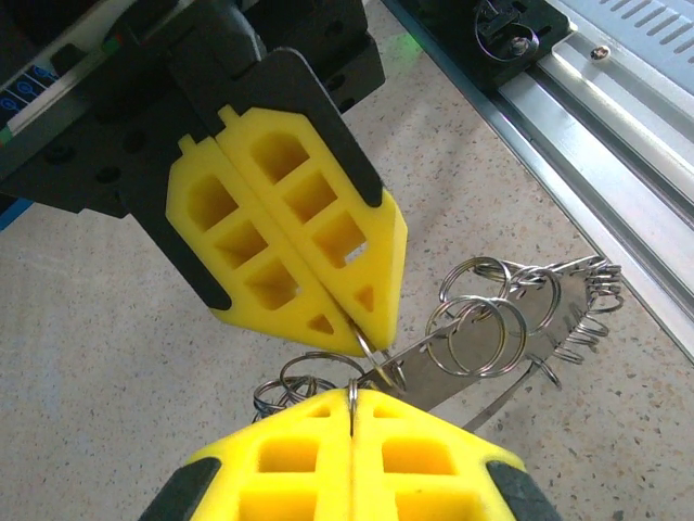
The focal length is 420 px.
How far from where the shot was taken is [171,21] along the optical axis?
89mm

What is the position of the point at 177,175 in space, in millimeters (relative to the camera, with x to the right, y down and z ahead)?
(-38, -19, 93)

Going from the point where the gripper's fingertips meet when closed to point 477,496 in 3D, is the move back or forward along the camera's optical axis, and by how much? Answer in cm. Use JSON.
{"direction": "back", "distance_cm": 3.7}

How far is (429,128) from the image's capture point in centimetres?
31.6

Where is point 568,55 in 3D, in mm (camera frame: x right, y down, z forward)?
(149, -137, 280)

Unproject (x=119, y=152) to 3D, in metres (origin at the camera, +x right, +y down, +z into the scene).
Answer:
(-0.053, -0.025, 0.099)

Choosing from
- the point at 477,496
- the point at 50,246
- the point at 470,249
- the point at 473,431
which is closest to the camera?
the point at 477,496

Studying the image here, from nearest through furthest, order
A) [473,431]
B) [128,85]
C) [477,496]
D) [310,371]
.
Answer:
1. [477,496]
2. [128,85]
3. [473,431]
4. [310,371]

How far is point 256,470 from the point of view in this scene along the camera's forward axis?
65 mm

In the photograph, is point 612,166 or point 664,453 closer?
point 664,453

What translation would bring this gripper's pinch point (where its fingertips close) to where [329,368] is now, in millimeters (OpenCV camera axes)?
(-13, 38, 189)

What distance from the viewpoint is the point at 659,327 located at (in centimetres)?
20.1

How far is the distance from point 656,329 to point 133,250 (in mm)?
457

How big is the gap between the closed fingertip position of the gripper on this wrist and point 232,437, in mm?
31

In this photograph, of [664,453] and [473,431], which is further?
[473,431]

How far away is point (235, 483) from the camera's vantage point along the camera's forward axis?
59 millimetres

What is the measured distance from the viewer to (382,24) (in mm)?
389

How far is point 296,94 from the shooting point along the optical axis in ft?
0.295

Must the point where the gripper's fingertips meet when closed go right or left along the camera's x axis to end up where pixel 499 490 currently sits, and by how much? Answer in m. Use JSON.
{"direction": "right", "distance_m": 0.019}

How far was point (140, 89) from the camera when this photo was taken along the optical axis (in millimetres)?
95

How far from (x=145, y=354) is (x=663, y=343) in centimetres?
38.0

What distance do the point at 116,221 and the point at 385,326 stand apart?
48.7 centimetres

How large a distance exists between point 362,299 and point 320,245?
1.6 centimetres

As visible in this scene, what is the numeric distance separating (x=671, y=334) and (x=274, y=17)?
21.8 cm

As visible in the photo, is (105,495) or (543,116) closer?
(543,116)

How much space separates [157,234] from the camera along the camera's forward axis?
9.6 centimetres

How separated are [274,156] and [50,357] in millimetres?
489
